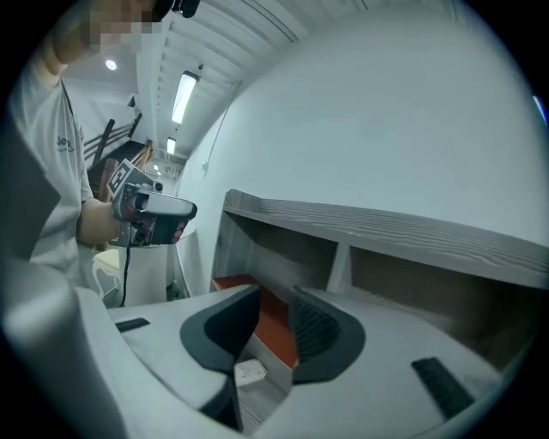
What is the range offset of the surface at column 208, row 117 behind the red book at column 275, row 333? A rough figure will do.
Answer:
1663 mm
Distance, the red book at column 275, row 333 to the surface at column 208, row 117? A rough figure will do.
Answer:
2922 mm
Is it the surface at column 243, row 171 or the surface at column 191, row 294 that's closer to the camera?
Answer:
the surface at column 243, row 171
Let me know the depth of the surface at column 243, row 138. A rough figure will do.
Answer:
672 mm
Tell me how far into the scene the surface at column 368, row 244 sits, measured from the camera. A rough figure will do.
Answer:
105 mm
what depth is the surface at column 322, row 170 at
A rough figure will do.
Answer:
304 mm
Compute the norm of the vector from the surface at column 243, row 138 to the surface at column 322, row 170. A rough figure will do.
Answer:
587 mm
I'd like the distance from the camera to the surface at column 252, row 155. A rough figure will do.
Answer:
555 mm
